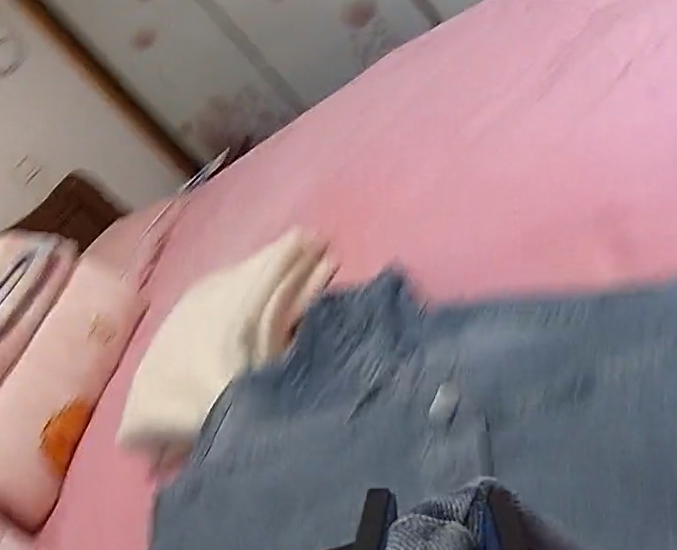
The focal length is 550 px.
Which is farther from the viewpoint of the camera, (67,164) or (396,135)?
(67,164)

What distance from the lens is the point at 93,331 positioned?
3.792 ft

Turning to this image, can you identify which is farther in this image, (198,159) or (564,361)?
(198,159)

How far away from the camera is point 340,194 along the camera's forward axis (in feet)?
2.97

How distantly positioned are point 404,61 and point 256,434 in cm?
110.8

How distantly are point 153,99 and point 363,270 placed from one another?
2244 mm

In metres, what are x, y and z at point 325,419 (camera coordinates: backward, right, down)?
(-0.462, -0.013, 0.122)

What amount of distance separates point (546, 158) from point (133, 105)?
2423mm

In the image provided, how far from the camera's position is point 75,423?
3.326ft

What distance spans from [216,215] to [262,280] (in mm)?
876

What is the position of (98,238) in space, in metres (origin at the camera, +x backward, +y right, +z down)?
(-1.897, -0.883, -0.156)

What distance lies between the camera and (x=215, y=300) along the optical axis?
743mm

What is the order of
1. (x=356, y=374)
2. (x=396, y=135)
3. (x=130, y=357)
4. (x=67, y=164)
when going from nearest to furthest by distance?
(x=356, y=374)
(x=396, y=135)
(x=130, y=357)
(x=67, y=164)

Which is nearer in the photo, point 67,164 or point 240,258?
point 240,258

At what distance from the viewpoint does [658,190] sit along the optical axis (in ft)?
1.32

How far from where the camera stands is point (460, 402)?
1.266 feet

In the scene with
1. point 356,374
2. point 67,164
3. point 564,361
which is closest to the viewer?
point 564,361

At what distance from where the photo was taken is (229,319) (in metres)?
0.66

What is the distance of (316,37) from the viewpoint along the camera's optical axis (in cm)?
218.0

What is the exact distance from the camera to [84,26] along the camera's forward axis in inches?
89.13

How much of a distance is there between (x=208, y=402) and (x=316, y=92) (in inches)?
77.90

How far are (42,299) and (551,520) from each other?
3.806 ft

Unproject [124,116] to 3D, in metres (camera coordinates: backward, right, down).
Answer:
(-2.501, -1.061, -0.793)
